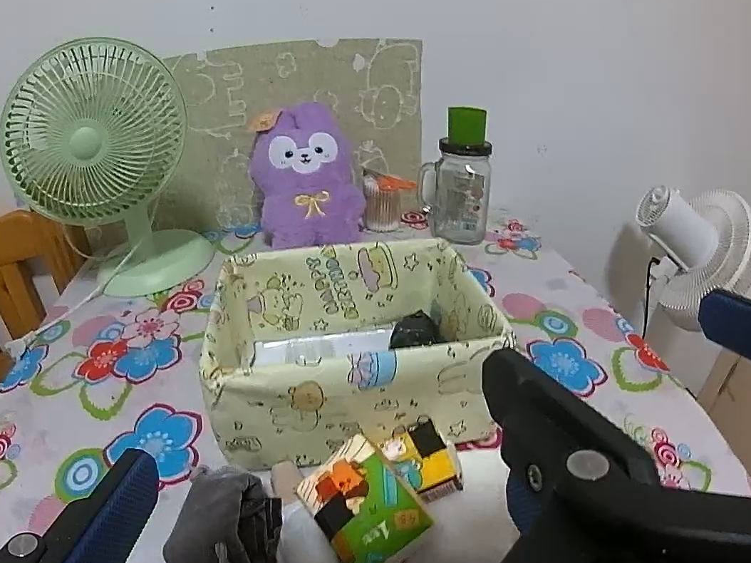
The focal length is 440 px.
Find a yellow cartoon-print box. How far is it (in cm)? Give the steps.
Pixel: (295, 412)
Edges: (200, 366), (513, 337)
Span in pixels = sqrt((513 - 200)**2 + (366 - 337)**2) = 314 px
True span ~ 19.2 cm
Distance = focal length * true span / span in pixels = 440 * 19.2 / 314 = 26.9 cm
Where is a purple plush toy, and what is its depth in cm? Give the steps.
Pixel: (303, 161)
Edges: (258, 188), (351, 167)
Span in pixels = sqrt((351 - 258)**2 + (188 - 167)**2) = 95 px
True span ~ 12.7 cm
Distance = focal length * true span / span in pixels = 440 * 12.7 / 95 = 58.8 cm
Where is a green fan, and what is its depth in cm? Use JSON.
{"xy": [93, 122], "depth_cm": 36.0}
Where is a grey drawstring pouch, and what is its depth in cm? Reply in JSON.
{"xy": [224, 537], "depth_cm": 21.6}
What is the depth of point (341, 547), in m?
0.22
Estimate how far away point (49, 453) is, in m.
0.32
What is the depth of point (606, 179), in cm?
68.9
